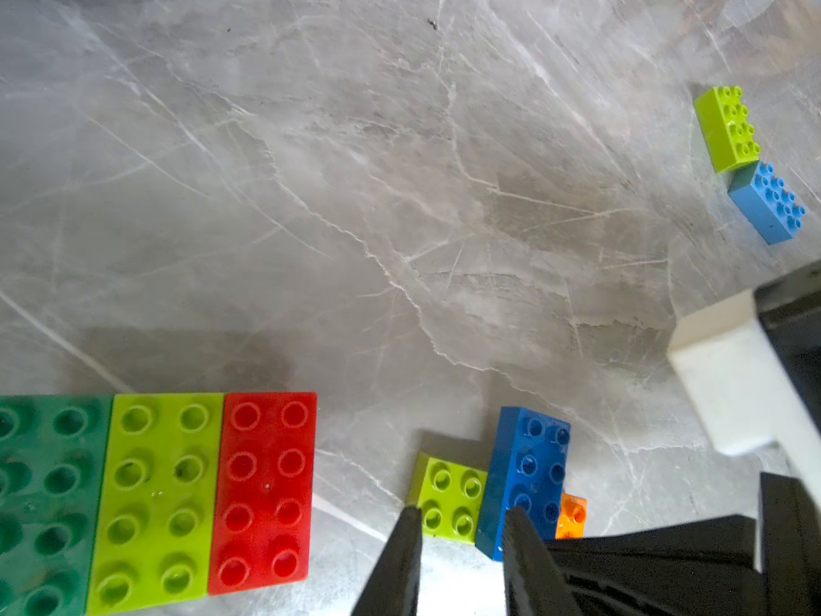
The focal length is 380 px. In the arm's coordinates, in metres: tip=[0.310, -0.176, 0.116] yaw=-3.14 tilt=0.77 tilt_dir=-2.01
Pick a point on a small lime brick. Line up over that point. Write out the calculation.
Small lime brick: at (449, 503)
Spot straight below the gripper: (382, 468)
Gap right in the image ≈ 0.028 m
Gap up in the image ≈ -0.014 m
Image right, in the arm's axes = (cos(yaw), sin(yaw)) = (cos(-3.14), sin(-3.14)) = (-1.000, -0.002)
Image up, in the arm's axes = (-sin(yaw), cos(yaw)) = (0.002, -1.000)
Move = gap right × image right + gap up × image up = 0.028 × (-1.000, -0.002) + (-0.014) × (0.002, -1.000) = (-0.028, 0.014) m
New position = tip + move = (0.310, -0.176) + (-0.028, 0.014) = (0.282, -0.162) m
Length of the move = √((-0.028)² + 0.014²) = 0.031 m
Already lined up (within 0.02 m)? 0.031 ≥ 0.02, so no
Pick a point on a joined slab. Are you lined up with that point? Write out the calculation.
Joined slab: at (156, 503)
Spot straight below the gripper: (382, 468)
Gap right in the image ≈ -0.082 m
Gap up in the image ≈ 0.000 m
Image right, in the arm's axes = (cos(yaw), sin(yaw)) = (cos(-3.14), sin(-3.14)) = (-1.000, -0.002)
Image up, in the arm's axes = (-sin(yaw), cos(yaw)) = (0.002, -1.000)
Move = gap right × image right + gap up × image up = -0.082 × (-1.000, -0.002) + 0.000 × (0.002, -1.000) = (0.082, 0.000) m
New position = tip + move = (0.310, -0.176) + (0.082, 0.000) = (0.392, -0.176) m
Length of the move = √(0.082² + 0.000²) = 0.082 m
Lined up (within 0.02 m)? 0.082 ≥ 0.02, so no
